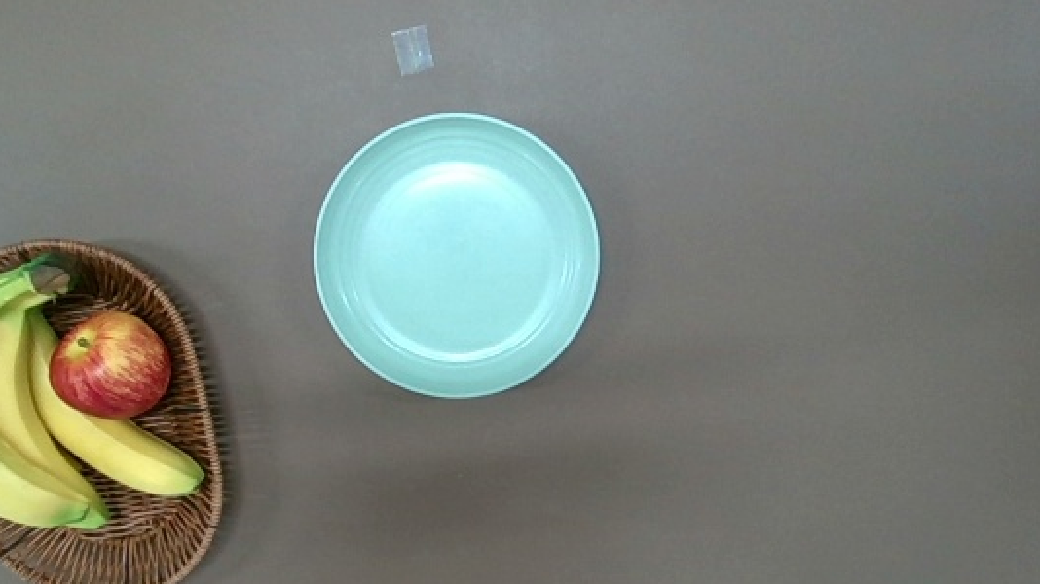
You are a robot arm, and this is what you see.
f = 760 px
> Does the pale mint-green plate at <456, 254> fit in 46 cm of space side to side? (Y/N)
Y
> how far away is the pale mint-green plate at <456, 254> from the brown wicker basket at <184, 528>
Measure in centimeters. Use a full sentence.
The distance from the brown wicker basket at <184, 528> to the pale mint-green plate at <456, 254> is 29.4 cm.
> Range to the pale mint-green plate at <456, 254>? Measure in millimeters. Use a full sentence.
Seen from the camera, the pale mint-green plate at <456, 254> lies at a depth of 541 mm.
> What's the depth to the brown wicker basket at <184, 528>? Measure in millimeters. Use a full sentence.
The z-distance from the camera to the brown wicker basket at <184, 528> is 576 mm.
